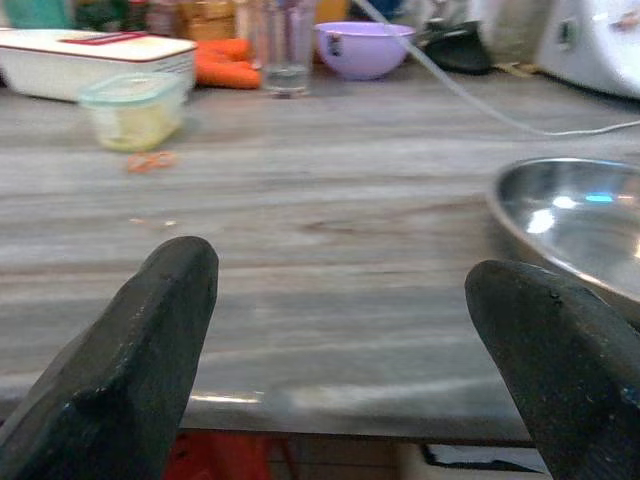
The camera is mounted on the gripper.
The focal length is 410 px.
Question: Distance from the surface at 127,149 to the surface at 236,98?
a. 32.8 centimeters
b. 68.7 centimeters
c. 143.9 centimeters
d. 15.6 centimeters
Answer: d

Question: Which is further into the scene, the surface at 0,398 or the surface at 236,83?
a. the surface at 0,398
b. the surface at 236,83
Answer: b

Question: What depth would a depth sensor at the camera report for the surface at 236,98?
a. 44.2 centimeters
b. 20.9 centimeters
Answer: a

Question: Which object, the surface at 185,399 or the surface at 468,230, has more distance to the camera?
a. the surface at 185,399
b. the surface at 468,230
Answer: b

